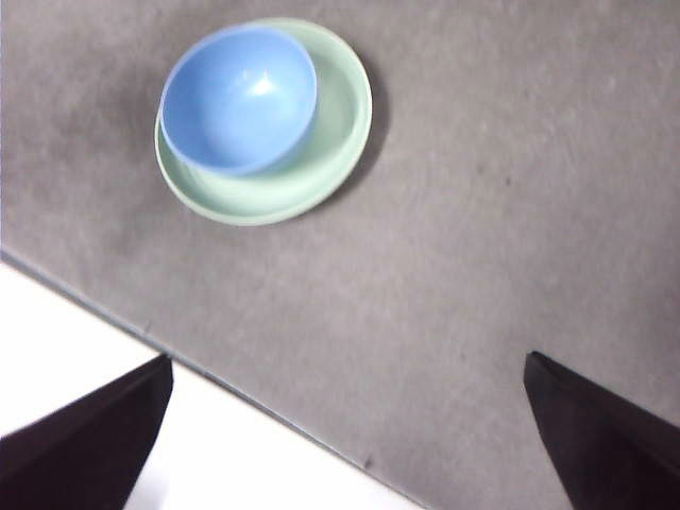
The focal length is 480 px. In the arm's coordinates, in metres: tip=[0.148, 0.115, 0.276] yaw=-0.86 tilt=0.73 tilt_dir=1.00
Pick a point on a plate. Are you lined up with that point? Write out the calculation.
Plate: pixel (260, 199)
Going straight down, the gripper lands at: (431, 398)
Gap right in the image ~ -0.139 m
Gap up in the image ~ 0.168 m
Image right, in the arm's axes = (cos(yaw), sin(yaw)) = (cos(-0.86), sin(-0.86)) = (0.652, -0.758)
Image up, in the arm's axes = (-sin(yaw), cos(yaw)) = (0.758, 0.652)
Move = gap right * image right + gap up * image up = -0.139 * (0.652, -0.758) + 0.168 * (0.758, 0.652) = (0.037, 0.215) m
Target = tip + move = (0.148, 0.115) + (0.037, 0.215) = (0.185, 0.330) m
Distance to move = sqrt(0.037**2 + 0.215**2) = 0.218 m
Lined up (within 0.02 m)? 0.218 >= 0.02, so no
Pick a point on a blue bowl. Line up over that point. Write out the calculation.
Blue bowl: pixel (239, 95)
Going straight down, the gripper lands at: (431, 398)
Gap right in the image ~ -0.156 m
Gap up in the image ~ 0.262 m
Image right, in the arm's axes = (cos(yaw), sin(yaw)) = (cos(-0.86), sin(-0.86)) = (0.652, -0.758)
Image up, in the arm's axes = (-sin(yaw), cos(yaw)) = (0.758, 0.652)
Move = gap right * image right + gap up * image up = -0.156 * (0.652, -0.758) + 0.262 * (0.758, 0.652) = (0.097, 0.289) m
Target = tip + move = (0.148, 0.115) + (0.097, 0.289) = (0.245, 0.404) m
Distance to move = sqrt(0.097**2 + 0.289**2) = 0.305 m
Lined up to begin with (within 0.02 m)? 0.305 >= 0.02, so no
